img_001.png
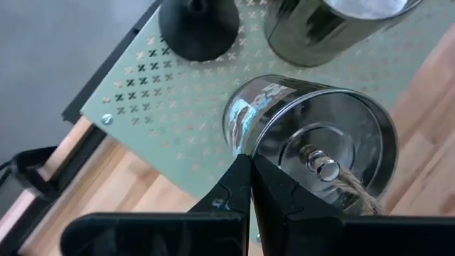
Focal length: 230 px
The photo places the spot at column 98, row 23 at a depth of 110.6cm.
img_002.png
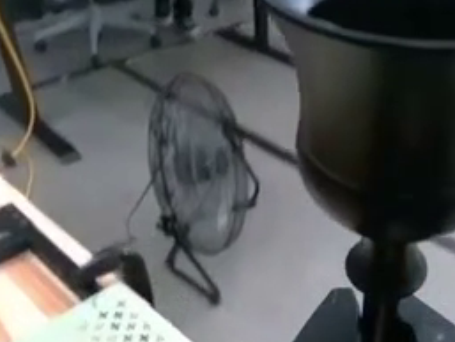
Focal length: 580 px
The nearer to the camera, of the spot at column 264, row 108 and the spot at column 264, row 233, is the spot at column 264, row 233.
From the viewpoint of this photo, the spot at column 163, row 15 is 361.4cm away.
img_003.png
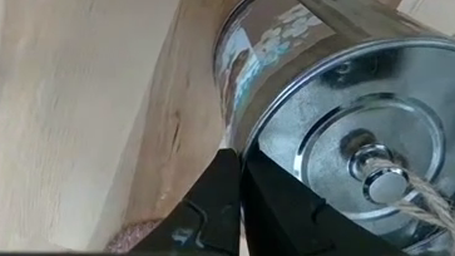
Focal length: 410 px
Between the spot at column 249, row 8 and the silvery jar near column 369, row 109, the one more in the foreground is the silvery jar near column 369, row 109.
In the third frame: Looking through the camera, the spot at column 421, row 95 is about 11.3cm away.
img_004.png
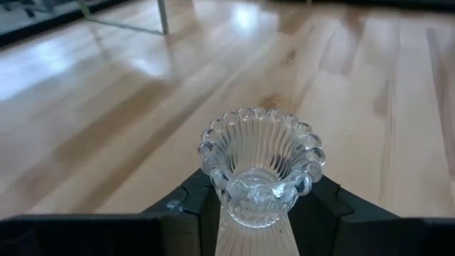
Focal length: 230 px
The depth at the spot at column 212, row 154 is 7.5cm.
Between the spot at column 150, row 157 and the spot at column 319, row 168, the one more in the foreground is the spot at column 319, row 168.
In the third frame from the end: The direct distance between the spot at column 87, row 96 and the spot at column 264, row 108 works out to 86.8cm.
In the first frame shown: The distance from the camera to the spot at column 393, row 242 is 3.6cm.
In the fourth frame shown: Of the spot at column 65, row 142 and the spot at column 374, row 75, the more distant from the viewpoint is the spot at column 374, row 75.
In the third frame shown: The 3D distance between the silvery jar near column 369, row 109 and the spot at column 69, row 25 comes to 13.2cm.
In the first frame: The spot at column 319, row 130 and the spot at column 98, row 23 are 130.8cm apart.
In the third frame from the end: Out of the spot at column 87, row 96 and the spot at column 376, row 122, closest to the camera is the spot at column 376, row 122.
